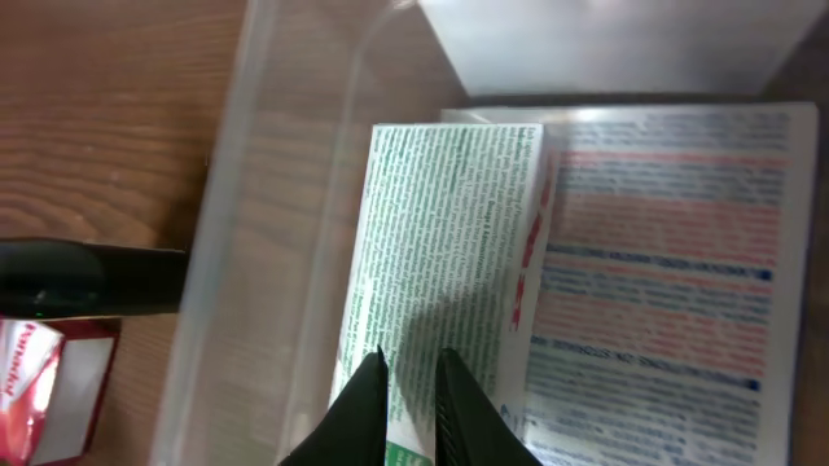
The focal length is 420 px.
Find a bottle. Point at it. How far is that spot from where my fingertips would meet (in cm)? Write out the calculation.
Where the fingertips would meet: pixel (409, 385), depth ≈ 9.5 cm
Bottle: pixel (68, 278), depth ≈ 16.3 cm
Forward = object depth - fingertip depth = 16.3 - 9.5 = 6.8 cm
Right of the fingertips ≈ -13.4 cm
Down from the fingertips ≈ -1.6 cm
Total distance = √(forward² + right² + down²) = √(6.8² + (-13.4)² + (-1.6)²) = 15.1 cm
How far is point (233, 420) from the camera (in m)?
0.200
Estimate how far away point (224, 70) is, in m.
0.241
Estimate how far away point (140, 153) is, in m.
0.261
